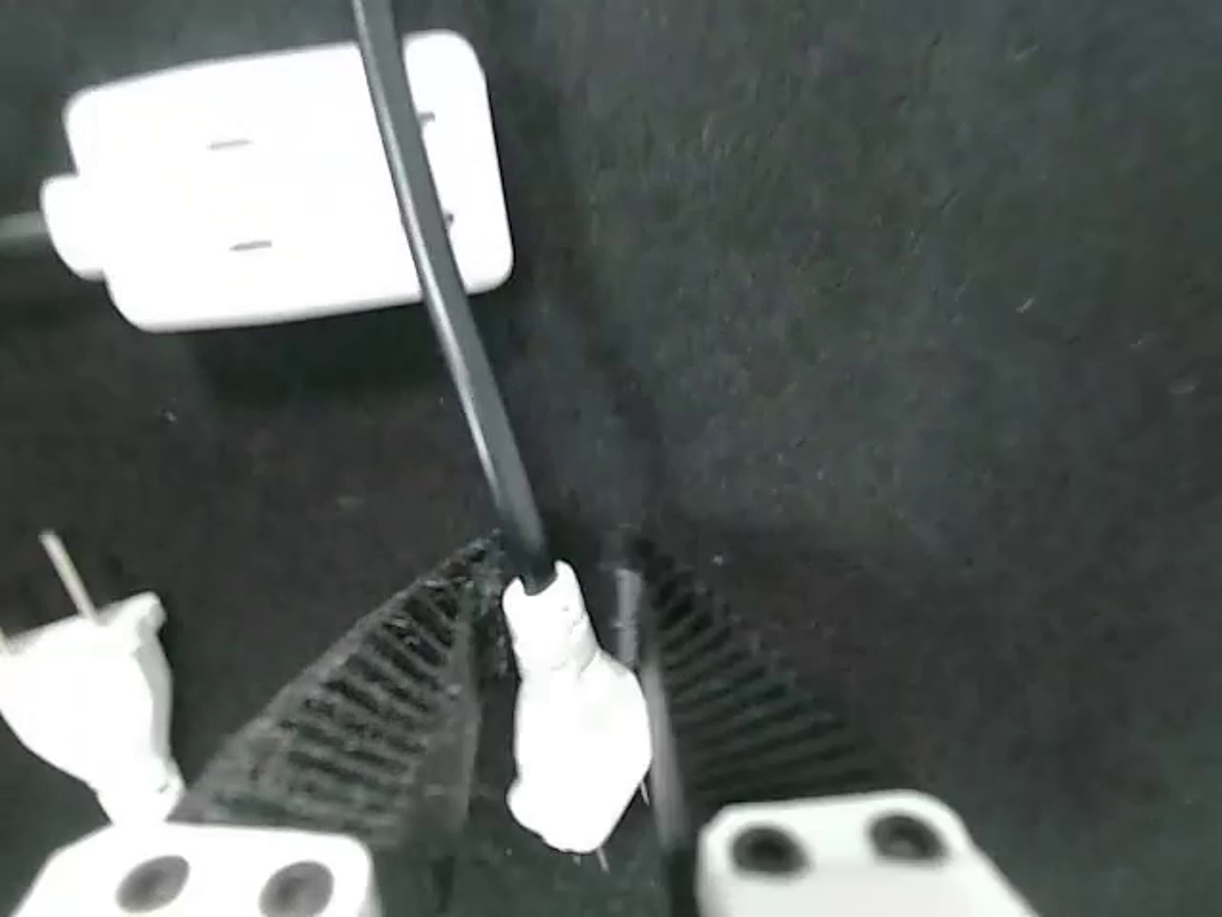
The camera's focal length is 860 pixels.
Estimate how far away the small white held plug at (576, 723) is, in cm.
12.2
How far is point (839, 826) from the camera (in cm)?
7.5
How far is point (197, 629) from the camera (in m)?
0.130
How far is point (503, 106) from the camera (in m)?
0.118
